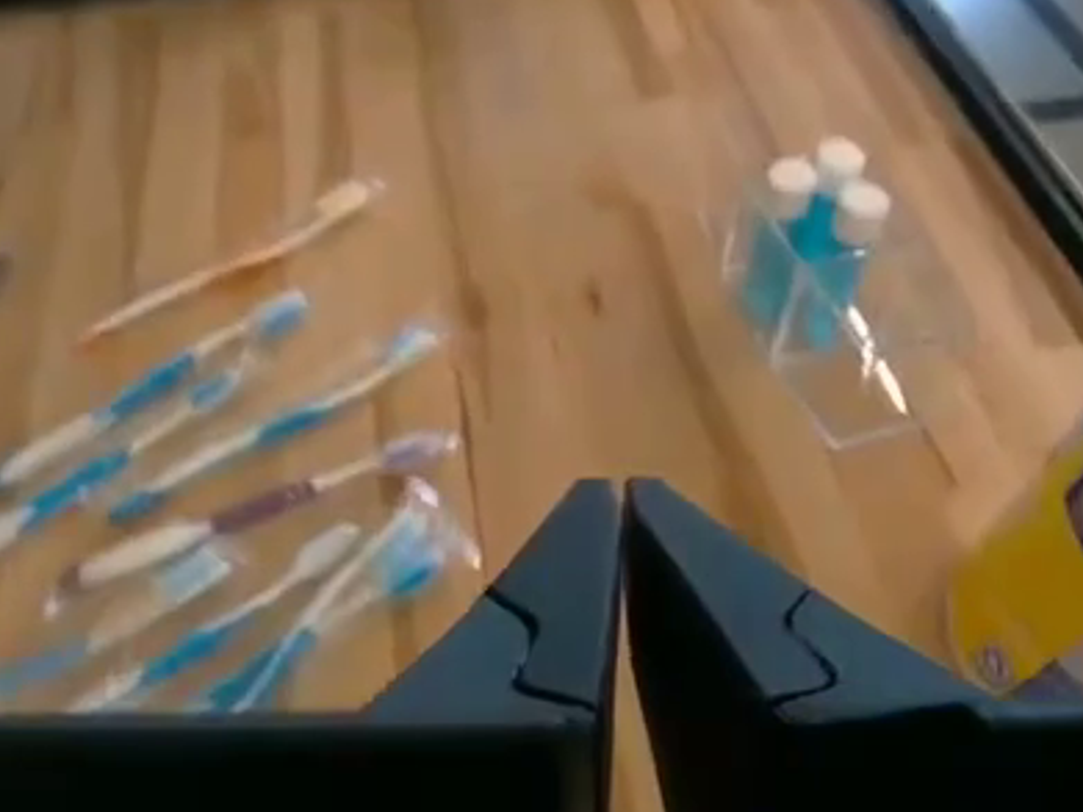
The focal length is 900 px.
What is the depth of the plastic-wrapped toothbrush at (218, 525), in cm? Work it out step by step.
Physical span ≈ 19.6 cm
Endpoints: (52, 591), (452, 433)
Span in the image = √((452 − 52)² + (591 − 433)²) = 430 px
Depth = focal length × physical span ÷ span in the image = 900 × 19.6 ÷ 430 = 41.0 cm
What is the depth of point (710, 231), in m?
0.54
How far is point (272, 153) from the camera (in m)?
0.57
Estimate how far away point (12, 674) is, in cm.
38.5
